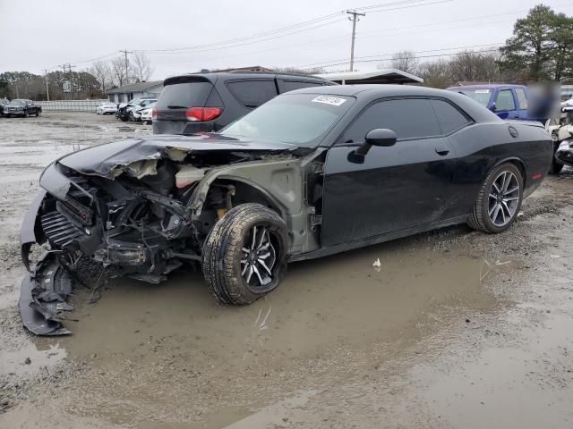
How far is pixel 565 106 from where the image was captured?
11.5 metres

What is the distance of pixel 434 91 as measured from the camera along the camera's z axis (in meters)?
4.89

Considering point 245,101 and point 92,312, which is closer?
point 92,312

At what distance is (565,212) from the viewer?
6484 millimetres

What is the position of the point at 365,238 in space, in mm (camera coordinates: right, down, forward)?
(677, 203, 4211)

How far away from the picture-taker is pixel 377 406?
2.51 m

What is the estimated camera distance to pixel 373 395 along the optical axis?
260 centimetres

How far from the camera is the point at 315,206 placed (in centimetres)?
388

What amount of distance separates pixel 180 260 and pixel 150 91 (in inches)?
2596

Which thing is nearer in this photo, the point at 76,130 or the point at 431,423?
the point at 431,423

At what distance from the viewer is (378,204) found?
415 cm

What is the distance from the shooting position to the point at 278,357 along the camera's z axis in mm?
2967

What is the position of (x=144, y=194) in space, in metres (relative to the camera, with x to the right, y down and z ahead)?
(-1.01, -0.14, 3.49)

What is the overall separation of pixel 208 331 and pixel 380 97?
2507mm

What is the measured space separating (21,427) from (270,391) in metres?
1.21

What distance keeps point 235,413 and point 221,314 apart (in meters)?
1.08

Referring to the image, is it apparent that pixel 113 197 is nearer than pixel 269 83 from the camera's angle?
Yes

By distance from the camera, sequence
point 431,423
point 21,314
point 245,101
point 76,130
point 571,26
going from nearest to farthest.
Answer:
point 431,423
point 21,314
point 245,101
point 76,130
point 571,26

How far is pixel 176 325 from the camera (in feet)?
10.9

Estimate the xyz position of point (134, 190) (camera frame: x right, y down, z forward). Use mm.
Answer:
(-1086, -170, 3525)

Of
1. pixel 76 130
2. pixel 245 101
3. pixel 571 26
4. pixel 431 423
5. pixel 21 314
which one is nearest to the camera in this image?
pixel 431 423

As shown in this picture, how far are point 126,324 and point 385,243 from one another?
2726 mm

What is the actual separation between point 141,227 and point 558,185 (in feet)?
25.2
